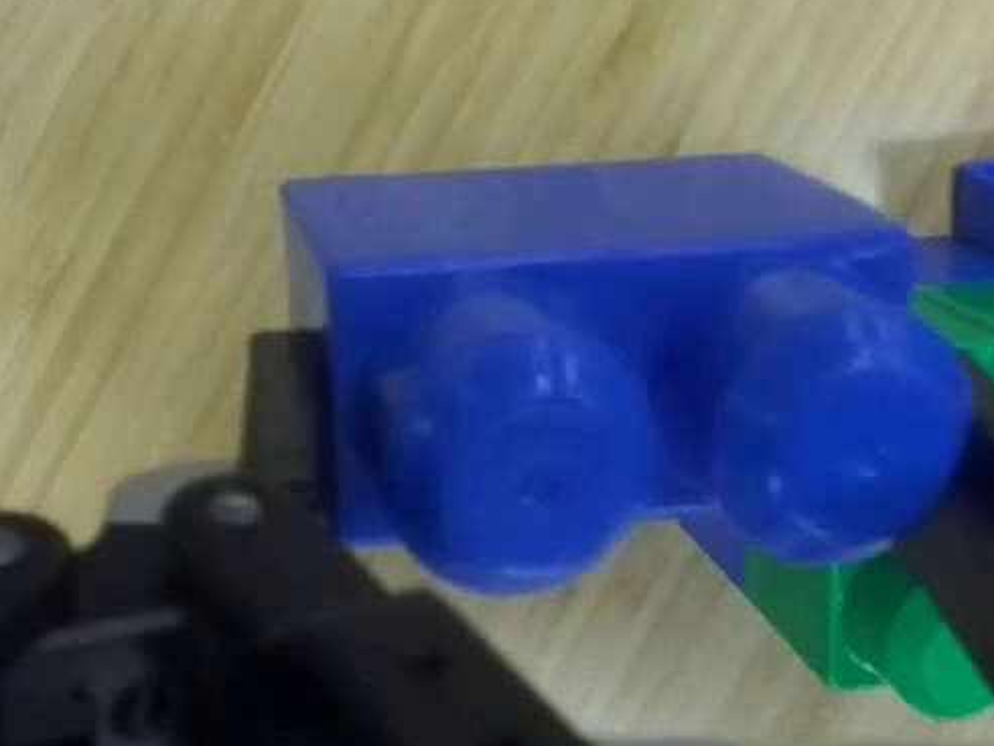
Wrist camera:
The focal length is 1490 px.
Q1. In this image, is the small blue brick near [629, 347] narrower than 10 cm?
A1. Yes

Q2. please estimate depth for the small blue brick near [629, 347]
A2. 14.9 cm

